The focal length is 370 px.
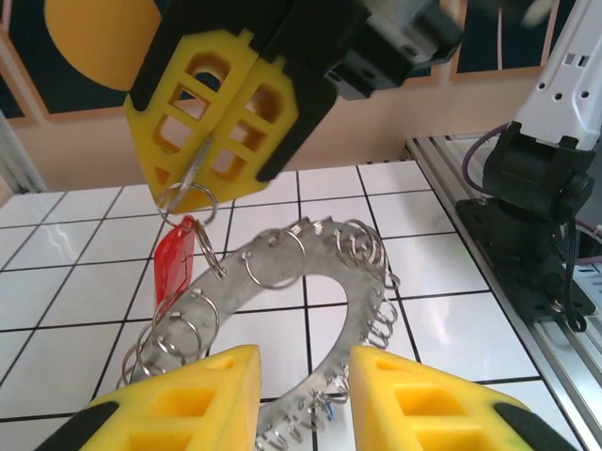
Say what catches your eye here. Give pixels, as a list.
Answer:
- dangling keyring [173, 263]

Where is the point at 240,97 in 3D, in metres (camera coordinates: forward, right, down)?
(0.109, -0.017, -0.038)

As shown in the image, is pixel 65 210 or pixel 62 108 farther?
pixel 62 108

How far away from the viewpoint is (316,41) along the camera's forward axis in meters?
0.103

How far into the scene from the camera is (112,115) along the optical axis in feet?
2.116

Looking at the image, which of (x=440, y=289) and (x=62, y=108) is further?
(x=62, y=108)

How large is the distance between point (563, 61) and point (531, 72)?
1.211 ft

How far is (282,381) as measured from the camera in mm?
336

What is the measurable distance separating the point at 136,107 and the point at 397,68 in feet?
0.291

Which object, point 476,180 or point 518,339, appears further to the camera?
point 476,180

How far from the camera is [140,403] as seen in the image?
65 millimetres

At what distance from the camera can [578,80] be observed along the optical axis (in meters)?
0.308

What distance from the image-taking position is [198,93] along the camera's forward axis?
107 millimetres

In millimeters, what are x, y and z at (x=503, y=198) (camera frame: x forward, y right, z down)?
(377, 208, -30)

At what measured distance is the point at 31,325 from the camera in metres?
0.411

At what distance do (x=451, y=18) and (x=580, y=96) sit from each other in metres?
0.281

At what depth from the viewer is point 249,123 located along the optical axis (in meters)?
0.114

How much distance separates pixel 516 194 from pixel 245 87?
0.335m
